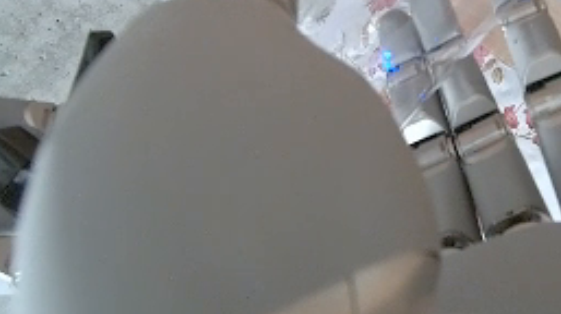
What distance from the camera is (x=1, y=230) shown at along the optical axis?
0.868ft

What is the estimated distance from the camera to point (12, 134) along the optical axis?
26.7cm

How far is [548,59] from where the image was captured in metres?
0.119

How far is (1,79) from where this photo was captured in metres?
0.888
